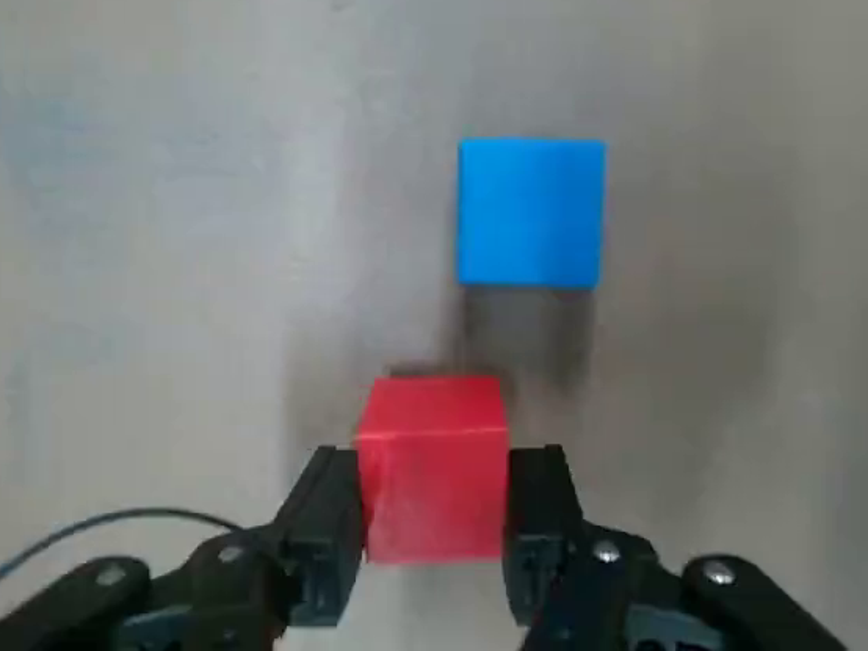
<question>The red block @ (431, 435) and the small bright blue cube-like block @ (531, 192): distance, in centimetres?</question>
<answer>approximately 6.0 cm</answer>
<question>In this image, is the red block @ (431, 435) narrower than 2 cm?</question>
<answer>no</answer>
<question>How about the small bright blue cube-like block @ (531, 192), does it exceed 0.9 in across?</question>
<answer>yes</answer>
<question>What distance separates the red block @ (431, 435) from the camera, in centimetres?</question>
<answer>approximately 12.9 cm</answer>
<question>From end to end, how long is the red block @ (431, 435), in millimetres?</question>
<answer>approximately 45 mm</answer>
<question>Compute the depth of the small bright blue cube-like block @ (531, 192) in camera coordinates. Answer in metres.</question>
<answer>approximately 0.143 m</answer>
